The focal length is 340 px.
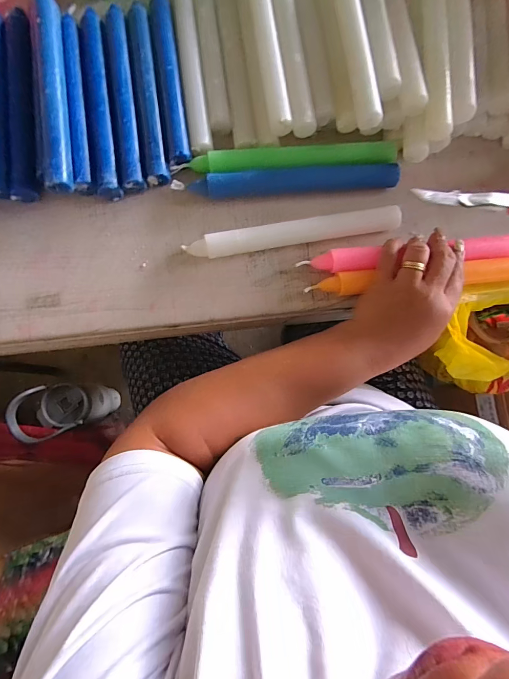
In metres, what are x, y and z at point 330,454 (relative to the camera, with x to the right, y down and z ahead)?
(0.050, 0.077, 0.225)

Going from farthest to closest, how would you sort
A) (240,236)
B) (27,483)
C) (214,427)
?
(27,483), (240,236), (214,427)

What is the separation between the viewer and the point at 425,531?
18.6 centimetres

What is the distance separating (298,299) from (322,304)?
0.082 ft

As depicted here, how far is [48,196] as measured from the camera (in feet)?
1.073

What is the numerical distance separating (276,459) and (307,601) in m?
0.076

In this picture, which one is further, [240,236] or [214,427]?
[240,236]

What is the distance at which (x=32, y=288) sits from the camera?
0.314 m

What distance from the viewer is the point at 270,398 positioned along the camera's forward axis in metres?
0.286

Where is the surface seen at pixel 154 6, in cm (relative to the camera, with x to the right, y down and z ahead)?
(-10.4, -34.6, 35.1)

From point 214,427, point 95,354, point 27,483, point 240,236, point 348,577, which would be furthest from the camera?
point 95,354

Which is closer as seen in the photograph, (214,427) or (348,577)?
(348,577)

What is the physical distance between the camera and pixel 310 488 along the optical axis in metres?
0.194

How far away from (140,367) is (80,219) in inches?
8.83

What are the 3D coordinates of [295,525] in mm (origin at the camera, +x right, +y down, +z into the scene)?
(22, 99, 180)

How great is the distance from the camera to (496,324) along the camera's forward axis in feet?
1.648

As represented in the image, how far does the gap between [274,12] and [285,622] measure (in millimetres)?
494

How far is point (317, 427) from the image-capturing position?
0.803 ft

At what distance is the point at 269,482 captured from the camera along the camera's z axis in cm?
20.3

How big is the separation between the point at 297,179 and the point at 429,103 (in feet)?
0.440

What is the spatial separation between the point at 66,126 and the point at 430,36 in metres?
0.359

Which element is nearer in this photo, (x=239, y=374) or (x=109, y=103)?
(x=239, y=374)

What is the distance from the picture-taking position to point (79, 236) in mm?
325
